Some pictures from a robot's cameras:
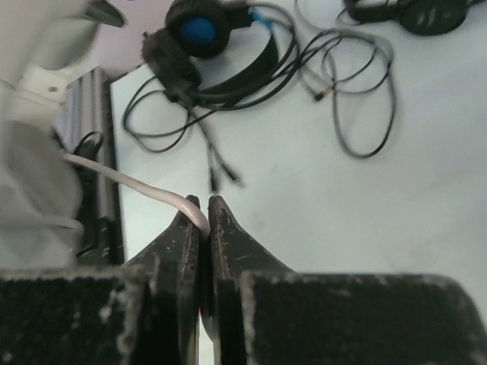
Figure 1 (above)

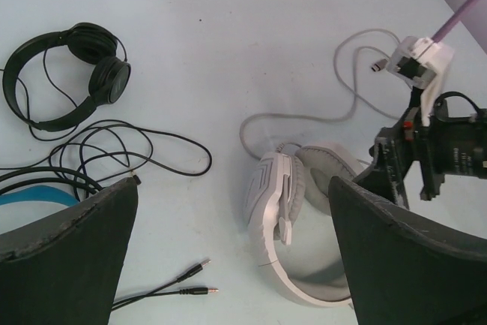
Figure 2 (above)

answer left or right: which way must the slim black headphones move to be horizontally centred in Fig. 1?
left
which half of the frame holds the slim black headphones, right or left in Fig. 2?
left
